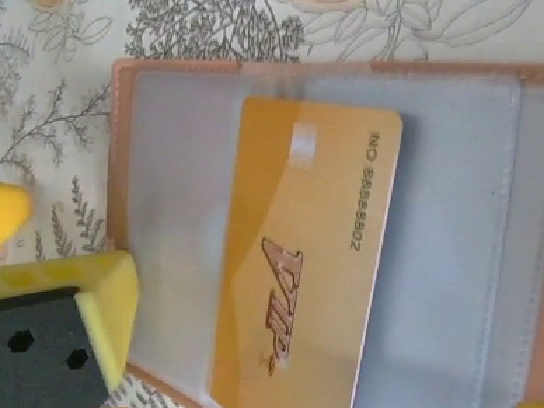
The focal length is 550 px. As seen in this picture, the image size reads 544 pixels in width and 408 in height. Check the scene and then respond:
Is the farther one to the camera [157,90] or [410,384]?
[157,90]

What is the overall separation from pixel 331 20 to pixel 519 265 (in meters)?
0.076

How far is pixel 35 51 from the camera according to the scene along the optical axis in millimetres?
245

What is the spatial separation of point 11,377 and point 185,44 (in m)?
0.108

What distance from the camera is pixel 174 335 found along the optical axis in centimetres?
17.8

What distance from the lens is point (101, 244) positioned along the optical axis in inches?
8.23

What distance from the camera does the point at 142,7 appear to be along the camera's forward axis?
0.194 metres

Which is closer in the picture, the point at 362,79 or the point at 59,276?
the point at 362,79

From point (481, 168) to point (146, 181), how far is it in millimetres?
115

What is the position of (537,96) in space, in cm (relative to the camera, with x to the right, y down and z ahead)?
(5.3, -2.2, 10.5)

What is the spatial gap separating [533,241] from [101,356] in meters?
0.115

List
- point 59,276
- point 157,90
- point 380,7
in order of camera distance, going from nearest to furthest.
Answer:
point 380,7, point 59,276, point 157,90

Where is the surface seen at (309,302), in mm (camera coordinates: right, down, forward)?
(9, 23, 127)

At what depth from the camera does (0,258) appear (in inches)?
10.49

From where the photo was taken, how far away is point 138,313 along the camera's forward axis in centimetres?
19.2

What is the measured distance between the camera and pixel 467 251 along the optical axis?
0.114 metres

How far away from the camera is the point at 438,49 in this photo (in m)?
0.120

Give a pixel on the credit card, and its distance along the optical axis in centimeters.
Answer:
(302, 295), 12.9 centimeters
